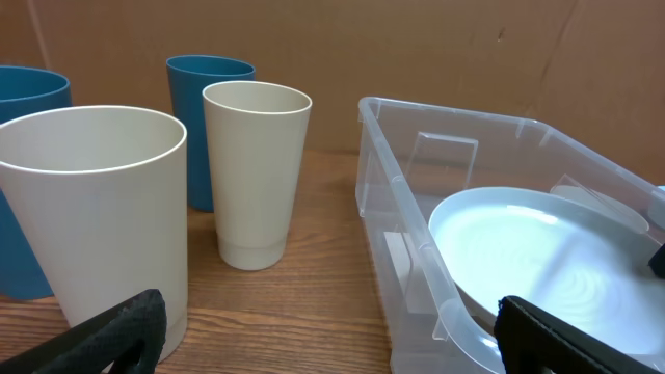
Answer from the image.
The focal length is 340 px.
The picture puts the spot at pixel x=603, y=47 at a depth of 54.7 cm.
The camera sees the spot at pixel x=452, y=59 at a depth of 54.9 cm.
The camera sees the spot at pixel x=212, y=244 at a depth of 35.9 cm.
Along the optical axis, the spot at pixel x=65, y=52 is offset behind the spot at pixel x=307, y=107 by 25.6 cm.
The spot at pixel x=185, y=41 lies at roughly 52.1 cm from the camera.
